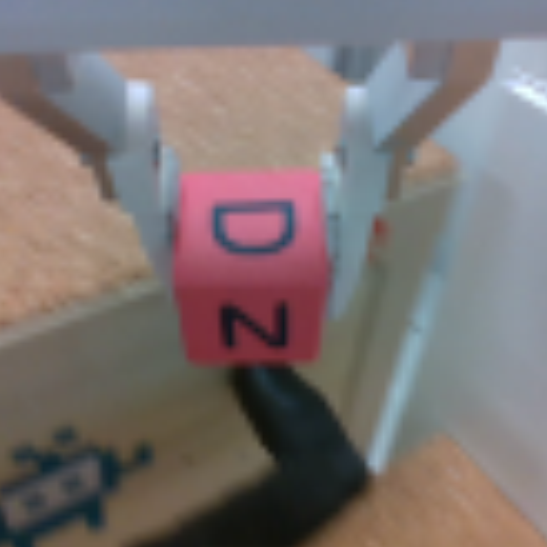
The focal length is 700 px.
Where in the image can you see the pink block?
(250, 263)

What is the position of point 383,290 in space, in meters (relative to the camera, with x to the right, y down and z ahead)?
(0.055, 0.008, 0.352)

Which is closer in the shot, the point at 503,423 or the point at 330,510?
the point at 330,510

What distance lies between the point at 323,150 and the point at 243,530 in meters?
0.169

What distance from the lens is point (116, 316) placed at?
0.813 feet

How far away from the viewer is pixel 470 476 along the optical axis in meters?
0.492

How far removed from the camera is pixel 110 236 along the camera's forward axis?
0.855 ft

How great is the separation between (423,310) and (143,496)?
0.497 metres

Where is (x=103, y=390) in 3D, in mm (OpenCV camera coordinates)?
(-65, 45, 270)

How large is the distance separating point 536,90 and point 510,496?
276mm

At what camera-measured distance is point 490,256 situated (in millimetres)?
412

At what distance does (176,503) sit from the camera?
36.5 cm

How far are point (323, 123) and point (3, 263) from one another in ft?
0.548

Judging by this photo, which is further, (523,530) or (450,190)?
(523,530)

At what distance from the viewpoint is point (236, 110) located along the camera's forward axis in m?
0.339

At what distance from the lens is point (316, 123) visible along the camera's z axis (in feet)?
1.114

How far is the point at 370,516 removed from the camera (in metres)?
0.453

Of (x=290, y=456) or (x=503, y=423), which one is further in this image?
(x=503, y=423)
